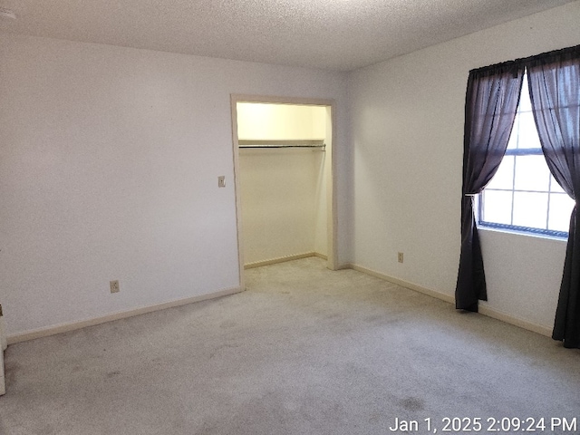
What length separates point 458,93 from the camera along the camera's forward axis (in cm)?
343

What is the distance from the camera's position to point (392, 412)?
2.13 meters

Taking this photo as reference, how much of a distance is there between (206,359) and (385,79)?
3.31 m

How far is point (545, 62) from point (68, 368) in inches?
159

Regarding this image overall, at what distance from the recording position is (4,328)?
308 cm

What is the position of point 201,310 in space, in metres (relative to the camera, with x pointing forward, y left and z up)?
(3.71, 0.85, -0.90)

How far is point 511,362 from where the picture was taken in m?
2.60

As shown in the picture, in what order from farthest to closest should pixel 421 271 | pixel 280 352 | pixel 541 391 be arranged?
pixel 421 271 > pixel 280 352 > pixel 541 391

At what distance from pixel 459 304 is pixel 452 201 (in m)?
0.94

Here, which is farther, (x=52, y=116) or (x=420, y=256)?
(x=420, y=256)

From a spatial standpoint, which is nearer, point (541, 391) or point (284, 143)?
point (541, 391)

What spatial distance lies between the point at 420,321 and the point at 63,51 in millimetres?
3721

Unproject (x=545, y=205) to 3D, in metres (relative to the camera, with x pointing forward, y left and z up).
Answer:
(3.05, -2.02, 0.10)

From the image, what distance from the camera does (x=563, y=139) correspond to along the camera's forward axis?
106 inches

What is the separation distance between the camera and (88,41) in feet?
10.5

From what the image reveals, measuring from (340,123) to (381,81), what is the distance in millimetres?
729

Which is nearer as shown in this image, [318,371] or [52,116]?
[318,371]

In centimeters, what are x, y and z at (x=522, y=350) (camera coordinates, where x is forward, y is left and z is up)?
(275, -166, -95)

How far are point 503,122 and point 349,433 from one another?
2.56m

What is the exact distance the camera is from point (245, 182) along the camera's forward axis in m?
5.00

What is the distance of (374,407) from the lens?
2176 mm

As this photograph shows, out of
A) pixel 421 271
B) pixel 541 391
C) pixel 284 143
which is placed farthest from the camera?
pixel 284 143

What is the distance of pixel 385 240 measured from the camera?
441 cm
